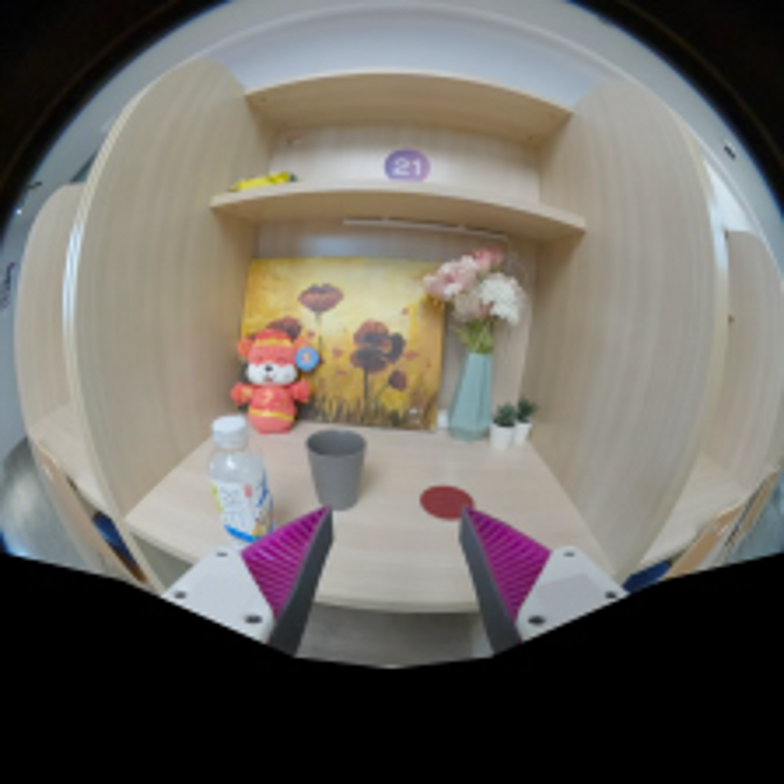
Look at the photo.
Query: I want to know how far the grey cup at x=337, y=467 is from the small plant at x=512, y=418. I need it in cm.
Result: Close to 42.6 cm.
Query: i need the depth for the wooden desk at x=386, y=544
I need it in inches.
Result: About 14.8 in from the camera.
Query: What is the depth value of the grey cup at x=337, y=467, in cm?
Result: It's roughly 39.4 cm from the lens.
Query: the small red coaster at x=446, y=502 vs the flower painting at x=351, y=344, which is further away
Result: The flower painting is further away.
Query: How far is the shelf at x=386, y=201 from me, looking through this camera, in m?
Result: Maybe 0.510 m.
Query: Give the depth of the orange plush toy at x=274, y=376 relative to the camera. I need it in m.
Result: Around 0.606 m.
